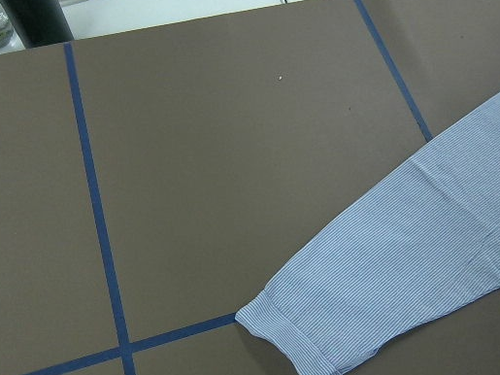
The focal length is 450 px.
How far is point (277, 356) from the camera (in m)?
0.449
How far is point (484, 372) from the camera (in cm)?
45.5
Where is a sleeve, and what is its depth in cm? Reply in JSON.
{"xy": [477, 209], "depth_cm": 52.4}
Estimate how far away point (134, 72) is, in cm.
56.5
